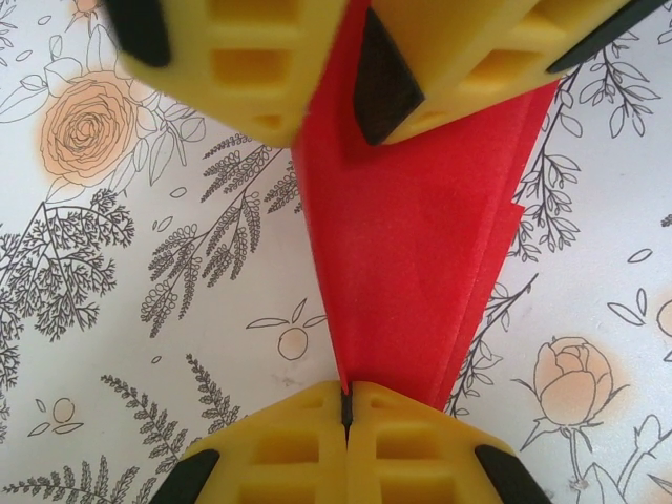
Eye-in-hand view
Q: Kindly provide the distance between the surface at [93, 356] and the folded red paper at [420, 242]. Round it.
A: 0.10 m
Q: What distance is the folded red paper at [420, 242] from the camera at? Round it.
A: 0.10 m
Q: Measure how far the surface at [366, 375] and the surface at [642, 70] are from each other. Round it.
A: 0.10 m
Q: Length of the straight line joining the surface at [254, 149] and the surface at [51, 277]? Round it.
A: 0.08 m
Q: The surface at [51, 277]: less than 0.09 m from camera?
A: no
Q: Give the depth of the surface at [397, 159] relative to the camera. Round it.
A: 0.10 m
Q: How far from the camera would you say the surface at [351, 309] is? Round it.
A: 0.10 m
